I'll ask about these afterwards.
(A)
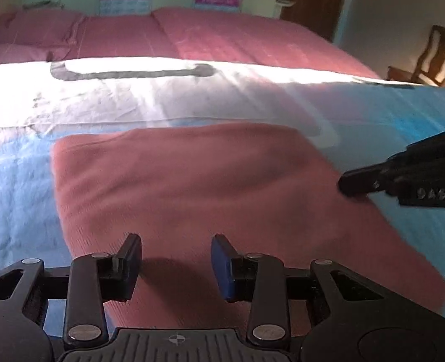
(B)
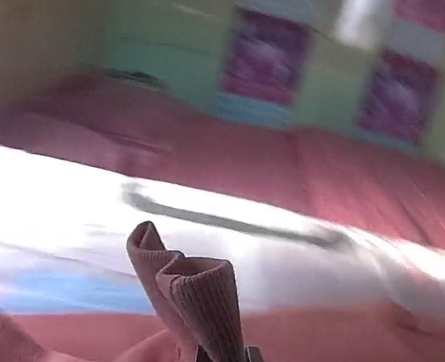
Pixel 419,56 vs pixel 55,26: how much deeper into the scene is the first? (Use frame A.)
About 136 cm further away.
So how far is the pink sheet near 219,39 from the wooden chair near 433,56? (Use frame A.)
It comes to 251 cm.
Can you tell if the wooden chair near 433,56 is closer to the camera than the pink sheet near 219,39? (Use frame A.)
No.
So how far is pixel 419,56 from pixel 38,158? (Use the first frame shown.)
About 351 cm apart.
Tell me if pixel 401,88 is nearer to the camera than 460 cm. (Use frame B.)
Yes.
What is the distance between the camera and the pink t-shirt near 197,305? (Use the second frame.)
Close to 12 cm.
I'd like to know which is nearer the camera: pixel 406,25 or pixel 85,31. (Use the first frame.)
Closer: pixel 85,31
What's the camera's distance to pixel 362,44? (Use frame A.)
326 cm from the camera.
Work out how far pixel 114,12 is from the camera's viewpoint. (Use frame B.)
229 cm from the camera.
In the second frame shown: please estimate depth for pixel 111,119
It's about 142 cm away.
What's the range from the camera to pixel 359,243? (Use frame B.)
That's 41 cm.
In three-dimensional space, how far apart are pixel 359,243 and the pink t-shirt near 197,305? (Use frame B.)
Roughly 32 cm in a straight line.
